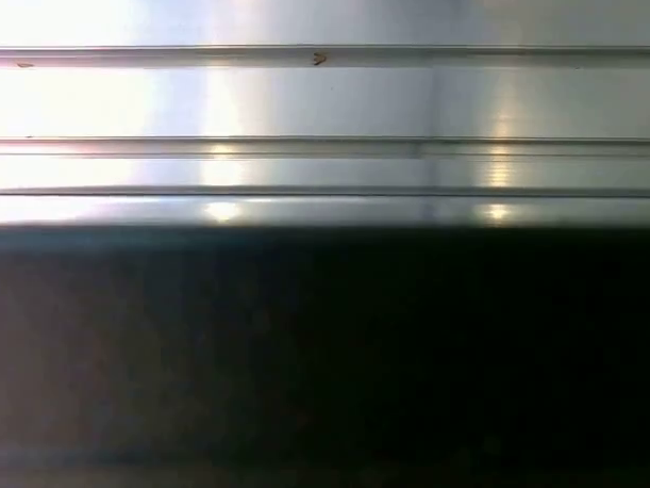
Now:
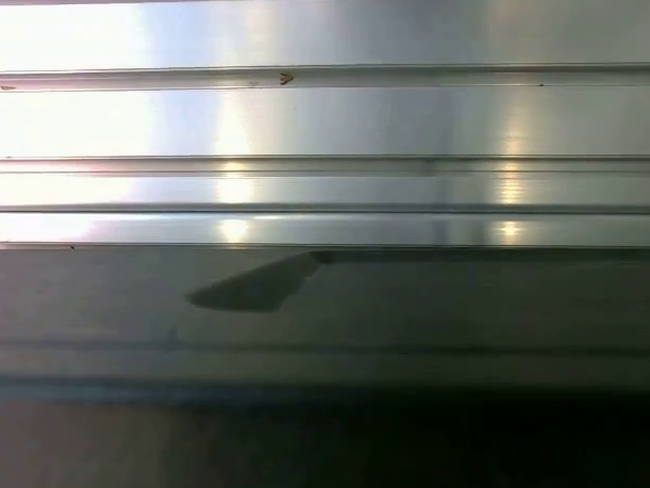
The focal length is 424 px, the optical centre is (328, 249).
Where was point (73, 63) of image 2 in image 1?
[92, 40]
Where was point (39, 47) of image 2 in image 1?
[57, 23]
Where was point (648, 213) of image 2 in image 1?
out of view
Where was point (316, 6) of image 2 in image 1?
out of view
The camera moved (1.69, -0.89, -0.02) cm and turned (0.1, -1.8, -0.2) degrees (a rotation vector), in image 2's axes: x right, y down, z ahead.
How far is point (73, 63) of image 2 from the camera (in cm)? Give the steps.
Match in image 1: (92, 40)
Lens distortion: small
Corrected for the turn = (92, 40) rotated by (-0.1, 1.8, 0.2) degrees = (110, 44)
Parallax in x = 110 - 73 = 37 px
Pixels from centre = 110 - 328 = -218 px
Depth = (focal length * move right - pixels from centre * move ahead) / parallax = (424 * 1.69 - (-218) * (-0.02)) / 37 = (716.56 - 4.36) / 37 = 712.2 / 37 = 19.2 cm
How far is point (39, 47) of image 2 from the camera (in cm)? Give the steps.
Match in image 1: (57, 23)
Lens distortion: small
Corrected for the turn = (57, 23) rotated by (-0.1, 1.8, 0.2) degrees = (76, 27)
Parallax in x = 76 - 39 = 37 px
Pixels from centre = 76 - 328 = -252 px
Depth = (focal length * move right - pixels from centre * move ahead) / parallax = (424 * 1.69 - (-252) * (-0.02)) / 37 = (716.56 - 5.04) / 37 = 711.52 / 37 = 19.2 cm
